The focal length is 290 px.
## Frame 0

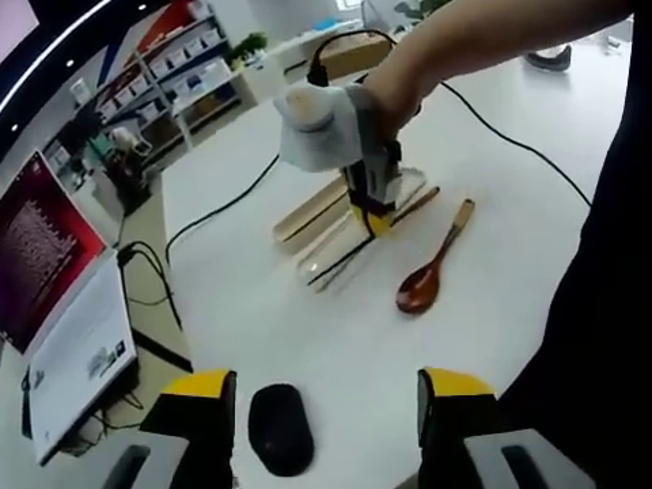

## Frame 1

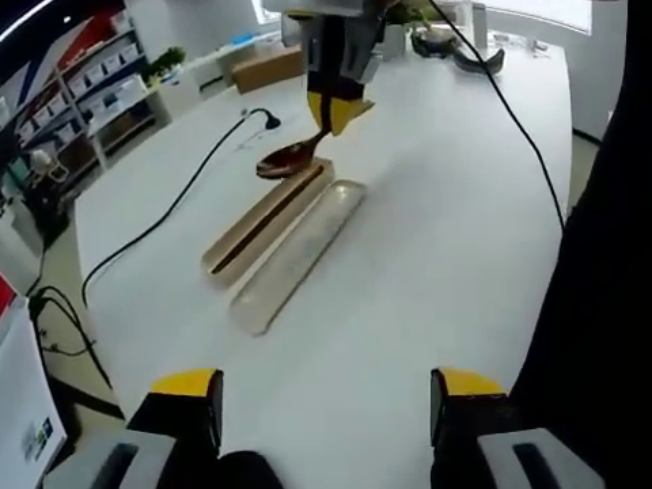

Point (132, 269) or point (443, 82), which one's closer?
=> point (132, 269)
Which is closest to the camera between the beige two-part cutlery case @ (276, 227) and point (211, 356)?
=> point (211, 356)
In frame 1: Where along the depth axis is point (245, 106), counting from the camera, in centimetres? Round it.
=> 78 cm
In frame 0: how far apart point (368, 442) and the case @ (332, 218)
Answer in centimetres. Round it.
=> 31 cm
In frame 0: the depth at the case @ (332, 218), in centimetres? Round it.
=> 42 cm
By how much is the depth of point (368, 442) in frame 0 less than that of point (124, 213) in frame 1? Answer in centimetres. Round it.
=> 32 cm
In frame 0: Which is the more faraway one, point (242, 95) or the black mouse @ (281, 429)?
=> point (242, 95)
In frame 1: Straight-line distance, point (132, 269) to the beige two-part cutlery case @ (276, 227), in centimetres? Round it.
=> 27 cm
